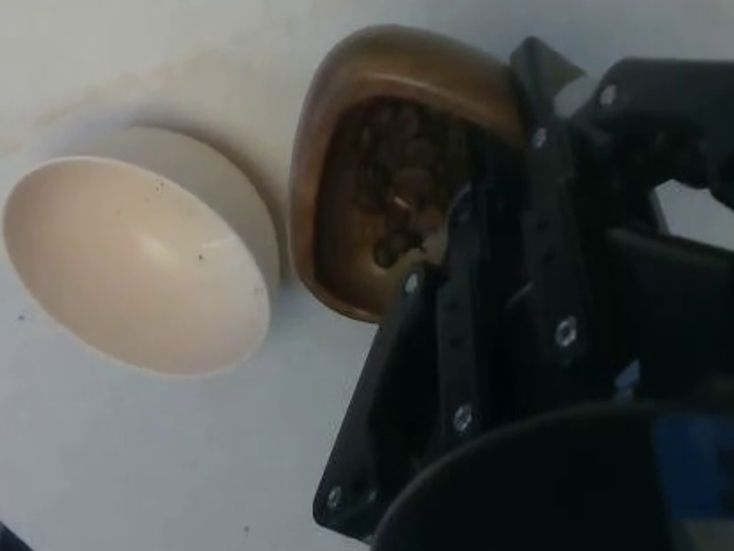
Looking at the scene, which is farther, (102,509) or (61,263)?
(102,509)

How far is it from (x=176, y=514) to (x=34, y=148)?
0.880ft

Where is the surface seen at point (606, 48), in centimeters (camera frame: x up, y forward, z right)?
(7.9, 37.6, 8.4)

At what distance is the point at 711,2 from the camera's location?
353 mm

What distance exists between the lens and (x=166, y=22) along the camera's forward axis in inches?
16.75

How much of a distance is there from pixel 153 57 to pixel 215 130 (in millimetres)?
39

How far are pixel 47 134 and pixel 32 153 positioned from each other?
0.052 ft

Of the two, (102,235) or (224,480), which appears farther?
(224,480)

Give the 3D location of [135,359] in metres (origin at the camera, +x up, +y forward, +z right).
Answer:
(-0.037, 0.486, -0.103)

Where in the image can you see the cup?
(363,160)

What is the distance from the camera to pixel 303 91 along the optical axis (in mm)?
428

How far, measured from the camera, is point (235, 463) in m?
0.612

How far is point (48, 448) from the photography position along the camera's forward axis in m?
0.660

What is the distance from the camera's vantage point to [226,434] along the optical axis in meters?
0.597

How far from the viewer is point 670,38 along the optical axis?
1.200ft

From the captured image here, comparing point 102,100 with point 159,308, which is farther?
point 159,308

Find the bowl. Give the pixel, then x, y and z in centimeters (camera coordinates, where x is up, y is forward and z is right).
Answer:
(143,269), at (0.3, 50.5, -10.4)

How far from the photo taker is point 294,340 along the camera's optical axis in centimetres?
52.8

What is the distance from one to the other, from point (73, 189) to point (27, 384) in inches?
7.70
